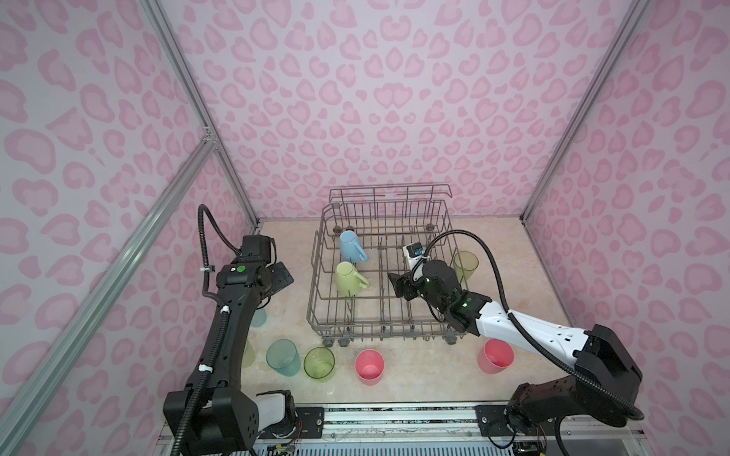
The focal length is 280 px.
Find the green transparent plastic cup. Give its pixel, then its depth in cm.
(319, 362), 84.5 cm
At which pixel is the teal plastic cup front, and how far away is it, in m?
(283, 357), 0.777 m
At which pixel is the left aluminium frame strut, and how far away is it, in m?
(96, 300), 0.544 m
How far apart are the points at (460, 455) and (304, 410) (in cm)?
41.2
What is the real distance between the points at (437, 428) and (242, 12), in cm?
118.9
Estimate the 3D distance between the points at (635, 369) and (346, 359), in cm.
66.1
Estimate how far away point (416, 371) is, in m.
0.83
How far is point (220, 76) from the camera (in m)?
0.83
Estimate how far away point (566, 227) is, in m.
1.02
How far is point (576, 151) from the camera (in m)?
0.97
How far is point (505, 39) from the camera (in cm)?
78.1
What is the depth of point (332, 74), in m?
0.84
